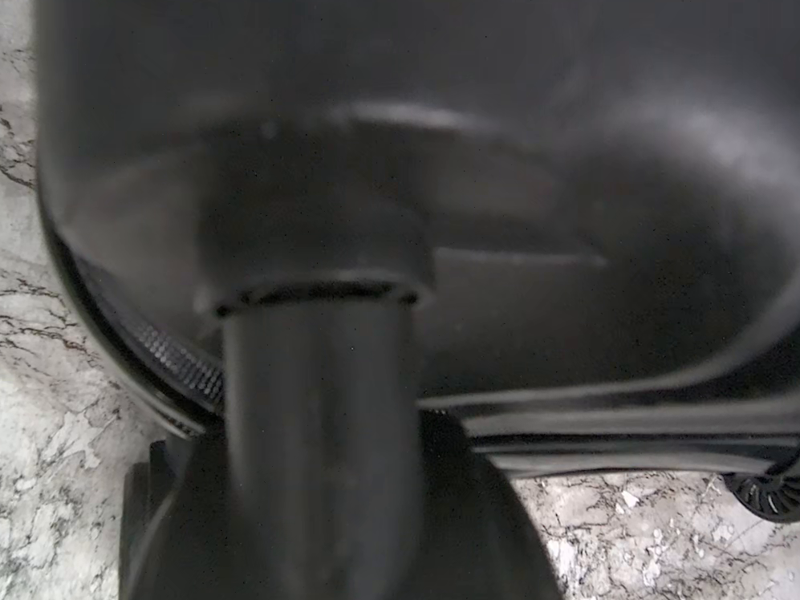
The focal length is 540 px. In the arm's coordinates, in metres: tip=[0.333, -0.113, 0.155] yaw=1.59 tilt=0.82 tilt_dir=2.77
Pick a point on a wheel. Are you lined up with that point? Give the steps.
Wheel: at (778, 498)
Going straight down, the gripper lands at: (337, 568)
Error right in the picture ≈ 0.291 m
Error up in the picture ≈ -0.014 m, after correcting for the viewing angle (in raw pixels, the point is above the landing spot)
Picture right, in the arm's axes = (cos(yaw), sin(yaw)) = (cos(1.59), sin(1.59)) = (-0.019, 1.000)
Picture up, in the arm's axes = (-sin(yaw), cos(yaw)) = (-1.000, -0.019)
Move = error right · picture right + error up · picture up = 0.291 · (-0.019, 1.000) + (-0.014) · (-1.000, -0.019) = (0.008, 0.291) m
New position = tip + move = (0.333, -0.113) + (0.008, 0.291) = (0.341, 0.178) m
Length of the move = √(0.008² + 0.291²) = 0.291 m
Lined up (within 0.02 m)? 0.291 ≥ 0.02, so no
